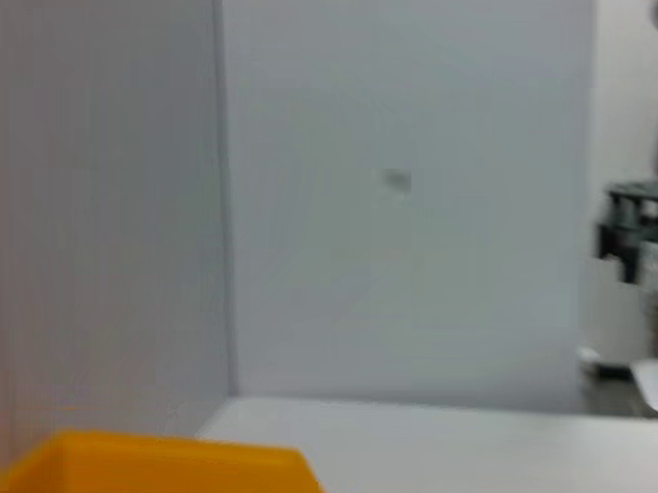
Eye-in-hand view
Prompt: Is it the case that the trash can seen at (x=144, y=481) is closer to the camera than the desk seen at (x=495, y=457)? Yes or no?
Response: yes

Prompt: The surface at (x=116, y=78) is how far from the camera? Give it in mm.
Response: about 633 mm

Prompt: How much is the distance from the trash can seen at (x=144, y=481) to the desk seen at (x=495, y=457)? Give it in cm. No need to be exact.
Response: about 36 cm

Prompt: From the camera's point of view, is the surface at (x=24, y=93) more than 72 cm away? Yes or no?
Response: no

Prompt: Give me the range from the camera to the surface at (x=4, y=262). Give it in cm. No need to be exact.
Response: about 50 cm

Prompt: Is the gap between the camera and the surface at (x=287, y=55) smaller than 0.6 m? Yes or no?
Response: no

